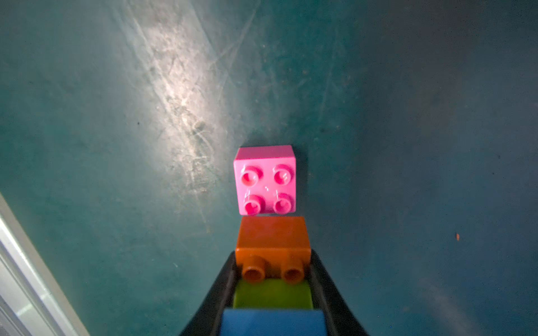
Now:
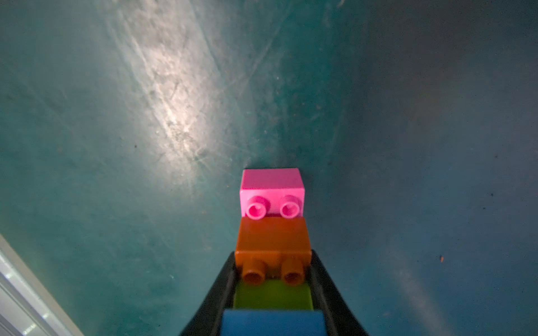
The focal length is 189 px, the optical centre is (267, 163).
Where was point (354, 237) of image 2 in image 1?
[358, 212]
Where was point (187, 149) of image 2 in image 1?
[185, 123]
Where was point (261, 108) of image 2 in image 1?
[250, 77]
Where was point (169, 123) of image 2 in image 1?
[168, 97]
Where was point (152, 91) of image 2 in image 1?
[152, 68]
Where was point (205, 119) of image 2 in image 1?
[200, 91]
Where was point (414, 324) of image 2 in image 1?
[441, 322]
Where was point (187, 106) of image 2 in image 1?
[184, 79]
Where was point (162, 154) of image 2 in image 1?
[163, 129]
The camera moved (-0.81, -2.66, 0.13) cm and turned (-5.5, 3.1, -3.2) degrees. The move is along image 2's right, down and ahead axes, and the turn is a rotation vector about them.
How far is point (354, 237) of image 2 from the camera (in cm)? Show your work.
In image 1: (358, 212)
Lens distortion: small
Without the rotation = (358, 212) rotated by (5.5, -3.1, 3.2) degrees = (342, 197)
Shift in y = 197 - 237 = -40 px
Pixels from centre = 197 - 163 = 34 px
Depth = (focal length * move down - pixels from centre * move ahead) / shift = (189 * (-2.66) - 34 * 0.13) / (-40) = (-502.74 - 4.42) / (-40) = -507.16 / (-40) = 12.7 cm
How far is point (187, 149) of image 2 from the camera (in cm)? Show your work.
In image 1: (185, 123)
Lens distortion: small
Without the rotation = (185, 123) rotated by (5.5, -3.1, 3.2) degrees = (173, 97)
Shift in y = 97 - 149 = -52 px
Pixels from centre = 97 - 163 = -66 px
Depth = (focal length * move down - pixels from centre * move ahead) / shift = (189 * (-2.66) - (-66) * 0.13) / (-52) = (-502.74 - (-8.58)) / (-52) = -494.16 / (-52) = 9.5 cm
